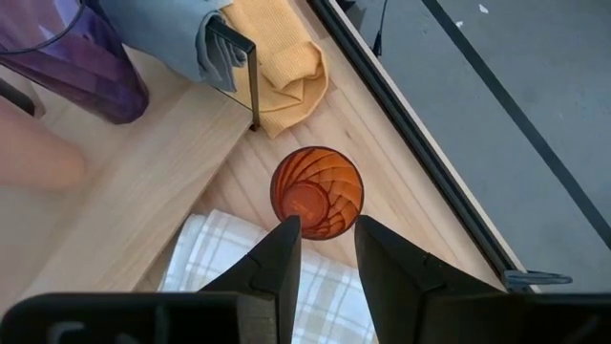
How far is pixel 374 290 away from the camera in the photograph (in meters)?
0.084

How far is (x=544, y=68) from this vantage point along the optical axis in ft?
5.006

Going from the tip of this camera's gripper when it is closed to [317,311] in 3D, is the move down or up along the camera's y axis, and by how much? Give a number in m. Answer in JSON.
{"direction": "down", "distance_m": 0.139}

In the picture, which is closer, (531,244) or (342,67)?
(342,67)

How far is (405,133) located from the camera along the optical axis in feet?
1.396

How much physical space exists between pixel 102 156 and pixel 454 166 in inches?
52.70

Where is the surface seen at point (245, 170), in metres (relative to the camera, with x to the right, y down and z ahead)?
(-0.075, -0.005, 0.404)

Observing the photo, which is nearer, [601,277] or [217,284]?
[217,284]

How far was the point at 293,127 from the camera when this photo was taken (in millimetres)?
424

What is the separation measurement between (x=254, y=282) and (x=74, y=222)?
0.356 m

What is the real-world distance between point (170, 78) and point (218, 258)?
0.729 ft

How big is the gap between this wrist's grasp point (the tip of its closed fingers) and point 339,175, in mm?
233

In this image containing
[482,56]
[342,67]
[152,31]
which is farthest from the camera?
[482,56]

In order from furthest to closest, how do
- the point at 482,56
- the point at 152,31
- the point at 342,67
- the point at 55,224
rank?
the point at 482,56
the point at 342,67
the point at 55,224
the point at 152,31

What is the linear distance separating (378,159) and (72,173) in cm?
36.5

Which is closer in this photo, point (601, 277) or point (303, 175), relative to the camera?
point (303, 175)

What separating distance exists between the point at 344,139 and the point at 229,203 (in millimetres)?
176

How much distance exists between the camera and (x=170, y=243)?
0.356 meters

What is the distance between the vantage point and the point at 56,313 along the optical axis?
0.112ft

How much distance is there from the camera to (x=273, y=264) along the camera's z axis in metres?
0.070

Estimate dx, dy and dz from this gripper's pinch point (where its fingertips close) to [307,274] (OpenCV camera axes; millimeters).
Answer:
(-5, 98, 250)

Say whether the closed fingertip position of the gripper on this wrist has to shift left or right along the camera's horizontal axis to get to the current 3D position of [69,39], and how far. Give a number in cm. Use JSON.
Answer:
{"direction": "left", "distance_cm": 17.4}

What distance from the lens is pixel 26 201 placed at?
1.072 ft

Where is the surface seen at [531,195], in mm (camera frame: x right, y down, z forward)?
(1016, 95, 1366)

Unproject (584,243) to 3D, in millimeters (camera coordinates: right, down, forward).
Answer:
(1241, 304, 1351)

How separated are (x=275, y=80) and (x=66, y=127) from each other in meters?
0.249

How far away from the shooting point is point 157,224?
33.6 centimetres
